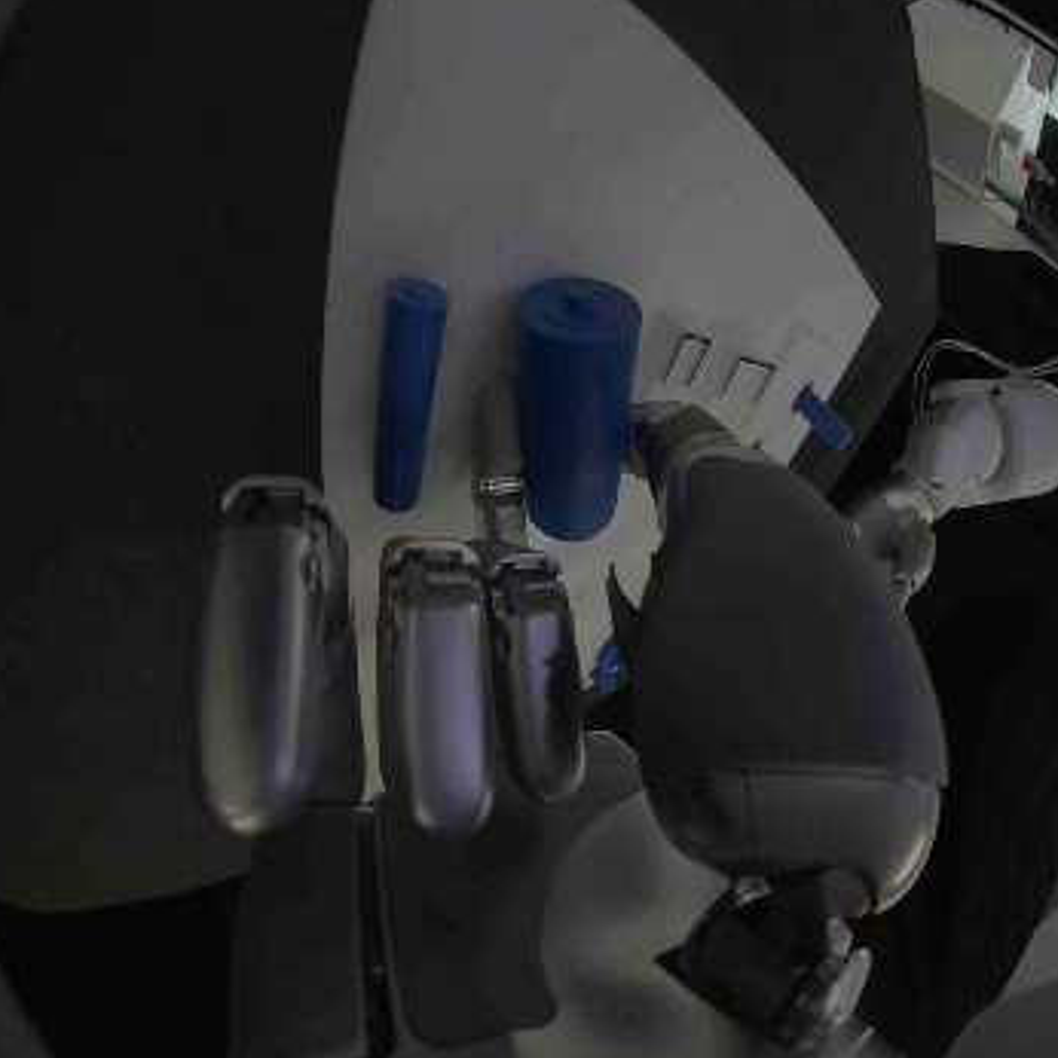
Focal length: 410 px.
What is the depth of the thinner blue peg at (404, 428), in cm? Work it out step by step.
Real span ~ 4.8 cm
Edges: (397, 512), (419, 278)
Span in pixels = sqrt((419 - 397)**2 + (512 - 278)**2) = 235 px
Depth = focal length * real span / span in pixels = 410 * 4.8 / 235 = 8.4 cm
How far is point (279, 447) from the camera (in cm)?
8.9
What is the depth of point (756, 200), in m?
0.132
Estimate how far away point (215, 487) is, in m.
0.082
